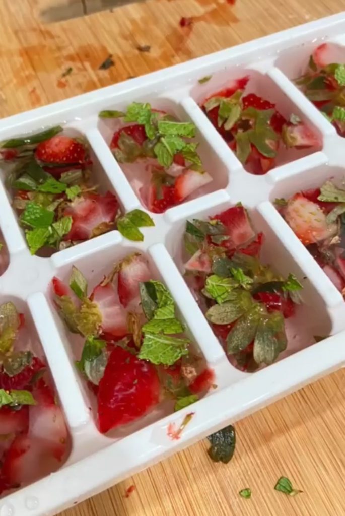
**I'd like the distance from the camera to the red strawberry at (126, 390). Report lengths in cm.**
23.5cm

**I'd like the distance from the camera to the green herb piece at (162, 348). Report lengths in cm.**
24.2cm

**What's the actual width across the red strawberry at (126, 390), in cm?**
1.6cm

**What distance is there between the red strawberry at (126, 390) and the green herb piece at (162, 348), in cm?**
1.6cm

